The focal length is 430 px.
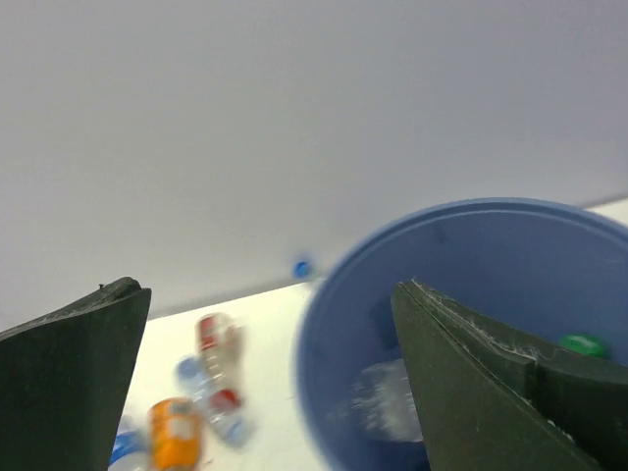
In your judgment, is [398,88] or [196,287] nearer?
[398,88]

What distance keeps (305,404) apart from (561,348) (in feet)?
0.718

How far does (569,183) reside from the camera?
0.621 meters

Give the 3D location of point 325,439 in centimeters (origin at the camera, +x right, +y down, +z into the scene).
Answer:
(0.7, 12.8, 26.8)

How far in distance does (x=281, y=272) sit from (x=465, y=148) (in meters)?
0.350

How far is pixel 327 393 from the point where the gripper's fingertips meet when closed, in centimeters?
18.9

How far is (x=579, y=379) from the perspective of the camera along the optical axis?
0.216 feet

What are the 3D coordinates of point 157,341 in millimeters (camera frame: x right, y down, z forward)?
(-291, 198, 768)

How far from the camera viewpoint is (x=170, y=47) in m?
0.475

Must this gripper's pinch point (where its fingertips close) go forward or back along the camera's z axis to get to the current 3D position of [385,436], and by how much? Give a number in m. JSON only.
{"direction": "forward", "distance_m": 0.172}

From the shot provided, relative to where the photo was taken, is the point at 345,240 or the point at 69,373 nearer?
the point at 69,373

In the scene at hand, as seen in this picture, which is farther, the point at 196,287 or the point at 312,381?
the point at 196,287

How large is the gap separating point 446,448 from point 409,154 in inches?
20.01

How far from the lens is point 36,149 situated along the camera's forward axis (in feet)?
1.838

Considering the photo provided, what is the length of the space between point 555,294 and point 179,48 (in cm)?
45.5

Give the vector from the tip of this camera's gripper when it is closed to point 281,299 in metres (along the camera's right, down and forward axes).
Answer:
(-0.042, 0.093, 0.584)

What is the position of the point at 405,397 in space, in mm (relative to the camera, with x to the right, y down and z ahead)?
(74, 132, 354)

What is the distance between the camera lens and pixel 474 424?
9.4 centimetres

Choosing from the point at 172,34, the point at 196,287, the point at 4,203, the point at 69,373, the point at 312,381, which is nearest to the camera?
the point at 69,373

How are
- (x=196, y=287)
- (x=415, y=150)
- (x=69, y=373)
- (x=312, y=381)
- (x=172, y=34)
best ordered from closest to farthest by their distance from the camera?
1. (x=69, y=373)
2. (x=312, y=381)
3. (x=172, y=34)
4. (x=415, y=150)
5. (x=196, y=287)

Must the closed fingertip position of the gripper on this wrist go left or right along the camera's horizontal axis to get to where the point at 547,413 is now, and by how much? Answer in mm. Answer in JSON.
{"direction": "right", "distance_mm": 53}

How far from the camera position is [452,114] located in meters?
0.545

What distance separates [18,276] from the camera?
736 millimetres

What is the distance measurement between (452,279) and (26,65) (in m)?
0.536

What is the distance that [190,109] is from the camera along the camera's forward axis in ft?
1.737

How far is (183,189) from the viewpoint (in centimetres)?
61.5

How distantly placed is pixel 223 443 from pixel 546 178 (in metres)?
0.579
